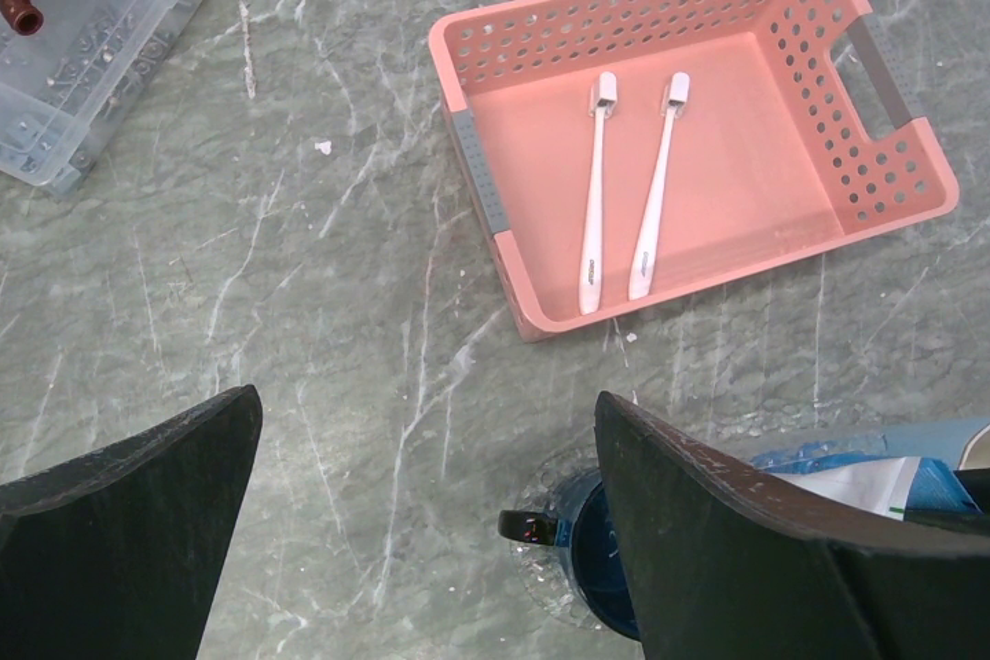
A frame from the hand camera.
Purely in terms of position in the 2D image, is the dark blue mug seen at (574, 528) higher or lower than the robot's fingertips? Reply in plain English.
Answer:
The dark blue mug seen at (574, 528) is lower in the 2D image.
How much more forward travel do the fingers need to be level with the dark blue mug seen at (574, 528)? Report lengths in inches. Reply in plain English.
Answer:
To be level with the dark blue mug seen at (574, 528), the gripper must still advance 1.3 in.
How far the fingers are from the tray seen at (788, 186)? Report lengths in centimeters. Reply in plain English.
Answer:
Measured at the fingertips, my distance to the tray seen at (788, 186) is 42.4 cm.
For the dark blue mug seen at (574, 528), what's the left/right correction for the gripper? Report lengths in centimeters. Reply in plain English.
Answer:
With respect to the gripper tips, the lateral displacement of the dark blue mug seen at (574, 528) is 6.9 cm right.
